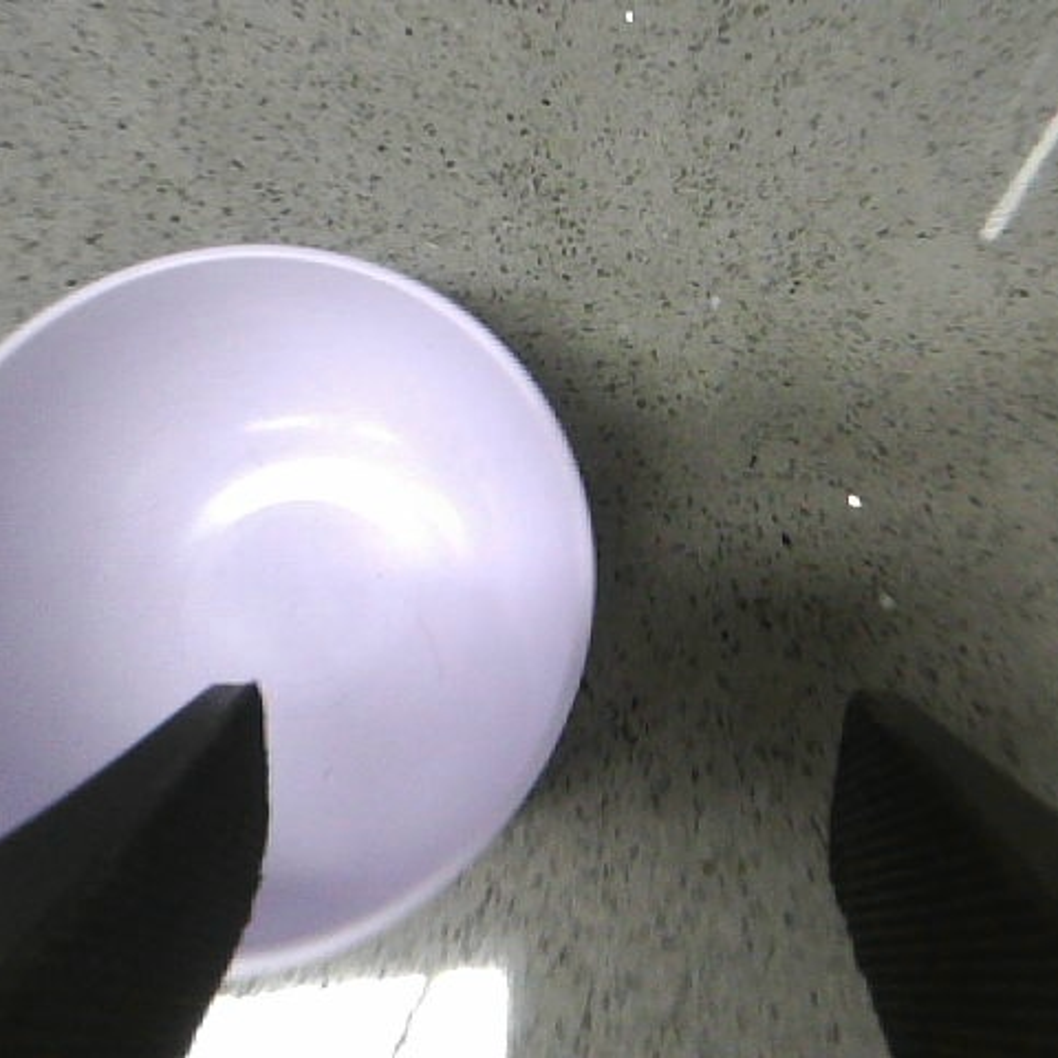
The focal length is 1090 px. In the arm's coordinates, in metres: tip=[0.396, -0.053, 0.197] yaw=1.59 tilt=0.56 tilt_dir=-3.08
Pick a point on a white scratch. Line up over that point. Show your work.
White scratch: at (999, 214)
Spot straight below the gripper: (561, 741)
Error right in the image: about 0.112 m
Error up in the image: about 0.136 m
Image right, in the arm's axes = (cos(yaw), sin(yaw)) = (cos(1.59), sin(1.59)) = (-0.019, 1.000)
Image up, in the arm's axes = (-sin(yaw), cos(yaw)) = (-1.000, -0.019)
Move = error right * image right + error up * image up = 0.112 * (-0.019, 1.000) + 0.136 * (-1.000, -0.019) = (-0.138, 0.109) m
Goal = tip + move = (0.396, -0.053) + (-0.138, 0.109) = (0.258, 0.056) m
Length of the move = sqrt((-0.138)^2 + 0.109^2) = 0.176 m
Lined up before moving (within 0.02 m)? 0.176 >= 0.02, so no
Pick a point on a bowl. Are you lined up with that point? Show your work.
Bowl: at (261, 463)
Spot straight below the gripper: (561, 741)
Error right in the image: about -0.072 m
Error up in the image: about 0.060 m
Image right, in the arm's axes = (cos(yaw), sin(yaw)) = (cos(1.59), sin(1.59)) = (-0.019, 1.000)
Image up, in the arm's axes = (-sin(yaw), cos(yaw)) = (-1.000, -0.019)
Move = error right * image right + error up * image up = -0.072 * (-0.019, 1.000) + 0.060 * (-1.000, -0.019) = (-0.059, -0.073) m
Goal = tip + move = (0.396, -0.053) + (-0.059, -0.073) = (0.337, -0.126) m
Length of the move = sqrt((-0.059)^2 + (-0.073)^2) = 0.094 m
Lined up (within 0.02 m)? 0.094 >= 0.02, so no
